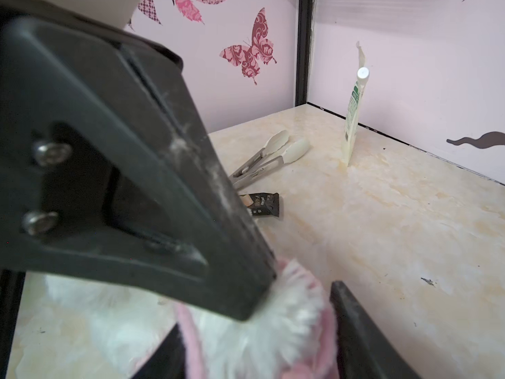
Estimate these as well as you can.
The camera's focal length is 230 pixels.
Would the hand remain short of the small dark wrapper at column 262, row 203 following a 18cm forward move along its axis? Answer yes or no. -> Yes.
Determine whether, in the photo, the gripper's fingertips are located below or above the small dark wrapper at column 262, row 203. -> Below.
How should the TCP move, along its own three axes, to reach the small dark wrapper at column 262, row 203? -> Left: 1.2cm, then down: 13.4cm, then forward: 24.4cm.
